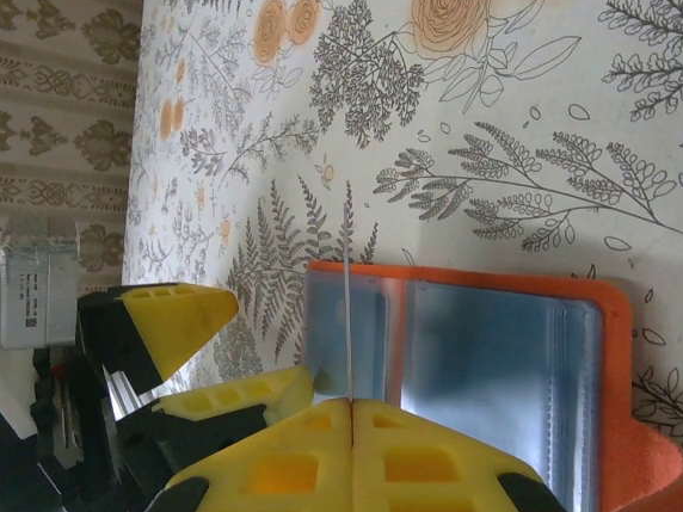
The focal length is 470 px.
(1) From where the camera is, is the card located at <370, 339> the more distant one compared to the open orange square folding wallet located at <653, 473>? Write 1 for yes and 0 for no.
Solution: 1
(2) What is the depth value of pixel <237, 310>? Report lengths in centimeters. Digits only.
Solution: 28.6
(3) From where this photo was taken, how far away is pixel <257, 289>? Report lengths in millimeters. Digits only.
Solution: 279
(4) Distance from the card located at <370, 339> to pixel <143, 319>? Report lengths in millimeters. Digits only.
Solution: 144
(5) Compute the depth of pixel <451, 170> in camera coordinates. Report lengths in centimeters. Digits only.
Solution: 16.0
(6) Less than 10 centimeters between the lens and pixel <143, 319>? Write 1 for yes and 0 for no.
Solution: 0
